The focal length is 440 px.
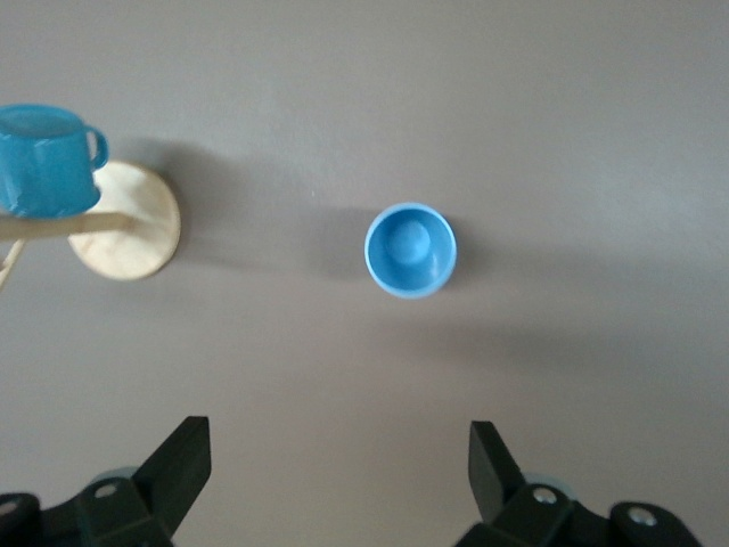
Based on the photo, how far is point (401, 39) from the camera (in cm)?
44.2

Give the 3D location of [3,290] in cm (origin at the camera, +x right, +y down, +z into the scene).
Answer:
(-43.0, 1.4, 51.7)

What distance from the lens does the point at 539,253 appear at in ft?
1.544

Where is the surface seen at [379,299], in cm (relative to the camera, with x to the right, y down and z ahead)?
(1.3, 2.3, 49.0)

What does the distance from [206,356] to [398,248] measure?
0.256 m

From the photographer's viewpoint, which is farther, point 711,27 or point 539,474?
point 539,474

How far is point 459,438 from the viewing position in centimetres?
51.3

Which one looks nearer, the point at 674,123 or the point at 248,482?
the point at 674,123

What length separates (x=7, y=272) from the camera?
353 millimetres

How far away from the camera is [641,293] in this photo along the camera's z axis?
0.471 meters

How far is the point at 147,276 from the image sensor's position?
19.77 inches

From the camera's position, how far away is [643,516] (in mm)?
96

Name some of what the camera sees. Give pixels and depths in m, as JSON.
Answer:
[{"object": "mug stand", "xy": [139, 242], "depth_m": 0.483}]

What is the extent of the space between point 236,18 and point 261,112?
0.095m

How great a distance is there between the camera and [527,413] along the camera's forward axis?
50.3 centimetres

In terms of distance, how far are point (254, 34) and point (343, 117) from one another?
124mm

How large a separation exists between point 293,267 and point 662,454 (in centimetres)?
47.1

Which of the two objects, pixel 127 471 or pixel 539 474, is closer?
pixel 539 474
